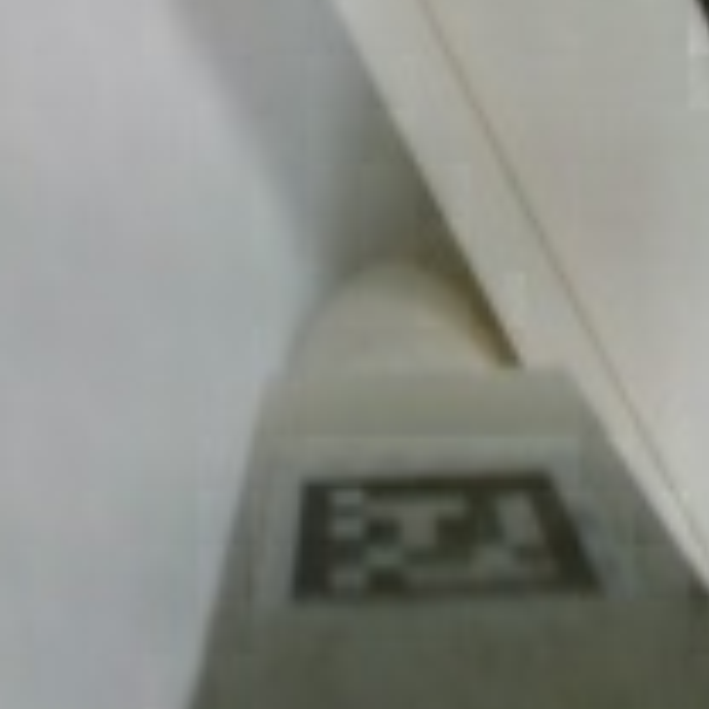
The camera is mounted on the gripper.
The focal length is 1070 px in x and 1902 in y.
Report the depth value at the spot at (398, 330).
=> about 131 mm
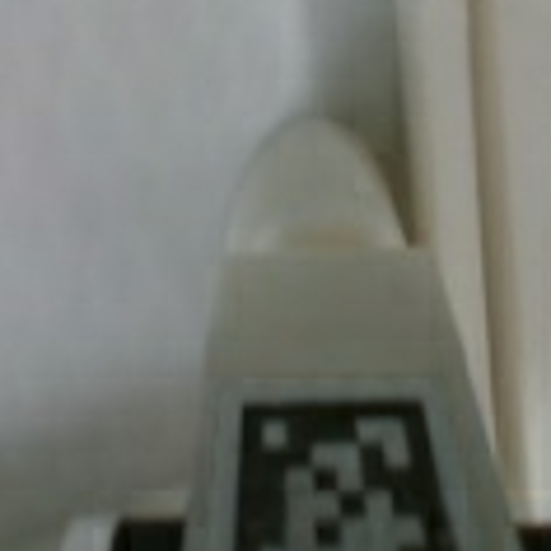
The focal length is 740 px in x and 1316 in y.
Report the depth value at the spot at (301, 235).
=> about 114 mm
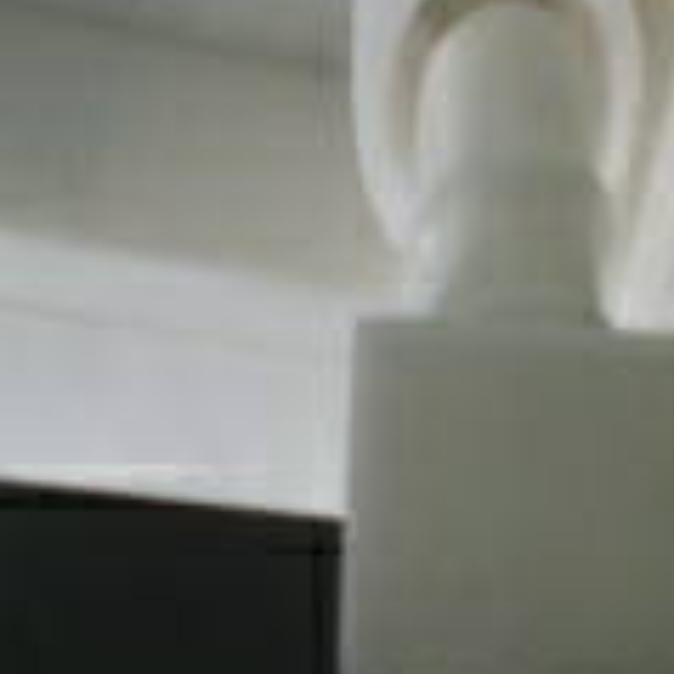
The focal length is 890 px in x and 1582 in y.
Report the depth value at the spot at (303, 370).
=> about 120 mm
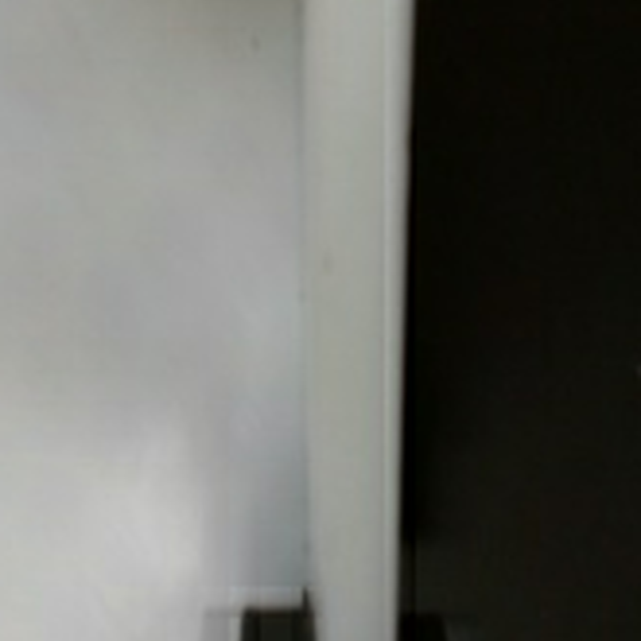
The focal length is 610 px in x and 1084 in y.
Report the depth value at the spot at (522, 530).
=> about 95 mm
